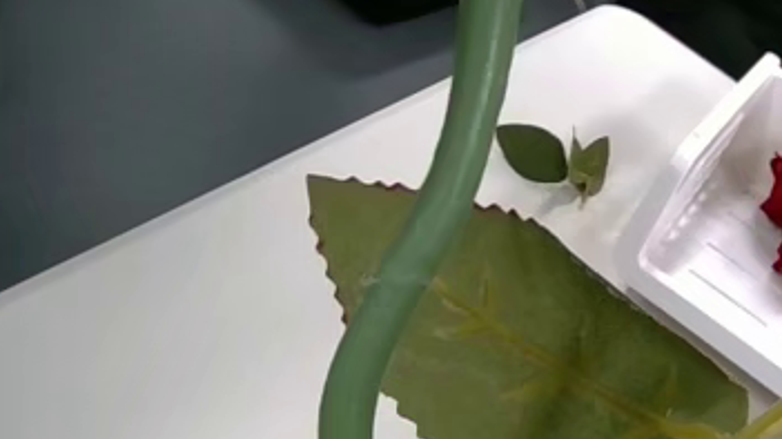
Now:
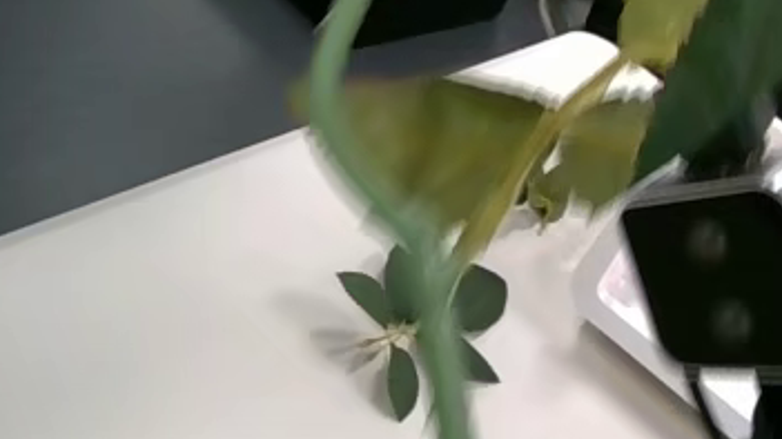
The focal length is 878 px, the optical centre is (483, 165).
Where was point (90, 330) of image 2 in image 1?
[187, 325]
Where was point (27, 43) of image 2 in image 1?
[74, 44]
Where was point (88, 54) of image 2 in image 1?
[131, 51]
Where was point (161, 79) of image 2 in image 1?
[203, 70]
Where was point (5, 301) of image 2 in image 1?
[111, 304]
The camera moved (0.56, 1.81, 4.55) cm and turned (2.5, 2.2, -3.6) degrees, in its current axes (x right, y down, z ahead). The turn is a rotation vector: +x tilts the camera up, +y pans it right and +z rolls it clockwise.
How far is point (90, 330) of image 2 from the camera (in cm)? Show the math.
Same point in image 1: (187, 325)
Lens distortion: small
Without the rotation = (187, 325) rotated by (-2.5, -2.2, 3.6) degrees = (135, 347)
Parallax in x = 135 - 90 = 45 px
Pixels from centre = 135 - 483 = -348 px
Depth = (focal length * move right - pixels from centre * move ahead) / parallax = (878 * 0.56 - (-348) * 4.55) / 45 = (491.68 - (-1583.4)) / 45 = 2075.08 / 45 = 46.1 cm
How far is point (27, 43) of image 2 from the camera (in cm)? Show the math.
Same point in image 1: (74, 44)
Lens distortion: small
Without the rotation = (74, 44) rotated by (-2.5, -2.2, 3.6) degrees = (42, 54)
Parallax in x = 42 - 27 = 15 px
Pixels from centre = 42 - 483 = -441 px
Depth = (focal length * move right - pixels from centre * move ahead) / parallax = (878 * 0.56 - (-441) * 4.55) / 15 = (491.68 - (-2006.55)) / 15 = 2498.23 / 15 = 166.5 cm
